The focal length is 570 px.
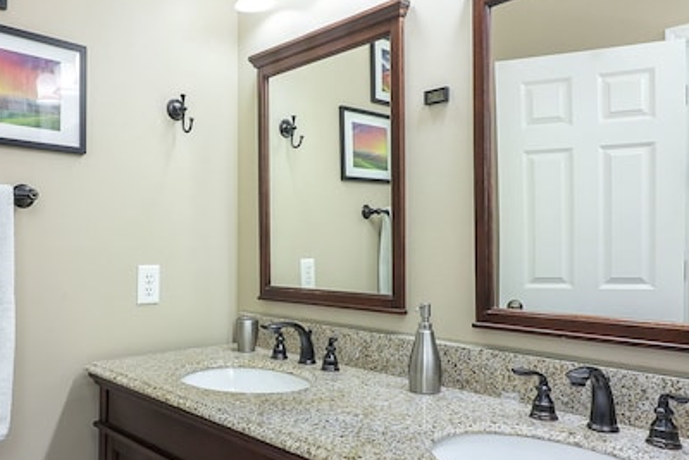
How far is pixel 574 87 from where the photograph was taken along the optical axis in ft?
4.31

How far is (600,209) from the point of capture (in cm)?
126

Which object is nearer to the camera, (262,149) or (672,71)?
(672,71)

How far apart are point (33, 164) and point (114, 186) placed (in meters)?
0.24

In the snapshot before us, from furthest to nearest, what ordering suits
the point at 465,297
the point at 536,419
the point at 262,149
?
1. the point at 262,149
2. the point at 465,297
3. the point at 536,419

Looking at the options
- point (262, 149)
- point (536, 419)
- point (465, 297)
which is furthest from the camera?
point (262, 149)

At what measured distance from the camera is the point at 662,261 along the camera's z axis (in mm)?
1172

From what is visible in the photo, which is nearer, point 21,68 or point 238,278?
point 21,68

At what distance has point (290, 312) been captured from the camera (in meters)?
1.85

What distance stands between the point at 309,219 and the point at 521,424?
0.93 metres

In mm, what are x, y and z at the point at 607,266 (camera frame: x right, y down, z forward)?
(532, 78, 1238)

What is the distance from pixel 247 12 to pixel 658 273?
150 centimetres

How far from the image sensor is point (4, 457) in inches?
54.9

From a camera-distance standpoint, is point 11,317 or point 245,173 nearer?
point 11,317

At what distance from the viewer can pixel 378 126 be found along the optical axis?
1.61 meters

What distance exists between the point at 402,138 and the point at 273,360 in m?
0.75

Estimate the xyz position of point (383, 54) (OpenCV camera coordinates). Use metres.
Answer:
(0.10, -0.47, 1.61)

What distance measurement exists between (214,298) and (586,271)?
1.19 metres

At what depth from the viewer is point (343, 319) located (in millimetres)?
1697

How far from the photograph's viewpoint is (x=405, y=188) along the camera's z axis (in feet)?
5.05

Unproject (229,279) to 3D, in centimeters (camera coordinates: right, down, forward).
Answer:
(-42, 18, 201)

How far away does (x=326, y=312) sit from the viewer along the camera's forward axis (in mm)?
1746

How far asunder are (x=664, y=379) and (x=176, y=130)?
148 centimetres
